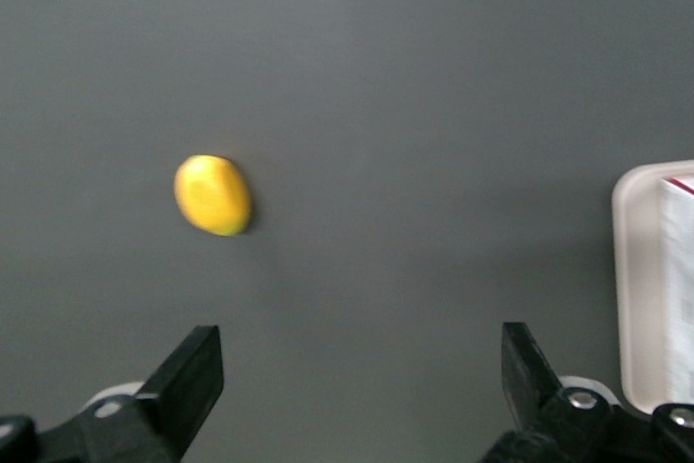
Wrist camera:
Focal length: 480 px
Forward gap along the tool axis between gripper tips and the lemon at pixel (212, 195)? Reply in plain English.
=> Around 0.31 m to go.
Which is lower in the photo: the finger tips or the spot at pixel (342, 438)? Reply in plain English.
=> The spot at pixel (342, 438) is lower in the photo.
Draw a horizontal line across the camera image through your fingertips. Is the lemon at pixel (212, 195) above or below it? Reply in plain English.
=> The lemon at pixel (212, 195) appears above the fingertips in the camera image.
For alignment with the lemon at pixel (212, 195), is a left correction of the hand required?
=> yep
